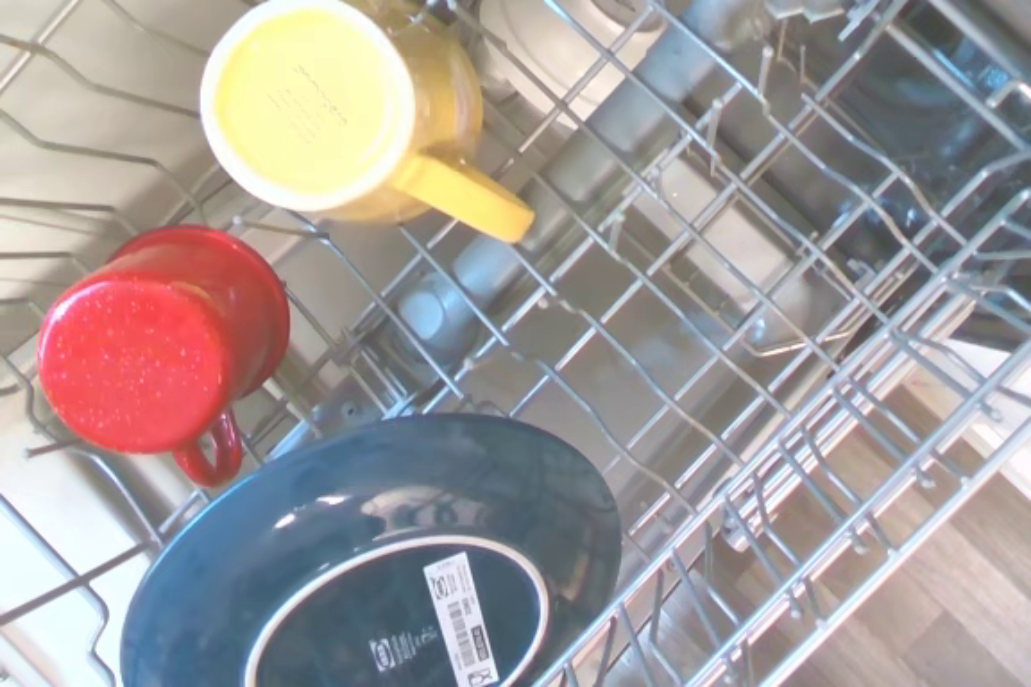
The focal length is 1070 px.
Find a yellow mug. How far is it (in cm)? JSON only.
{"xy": [340, 108], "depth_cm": 40.7}
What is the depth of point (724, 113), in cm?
51.3
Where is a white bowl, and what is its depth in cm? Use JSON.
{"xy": [573, 6], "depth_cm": 52.2}
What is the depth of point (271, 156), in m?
0.409
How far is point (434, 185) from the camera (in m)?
0.434
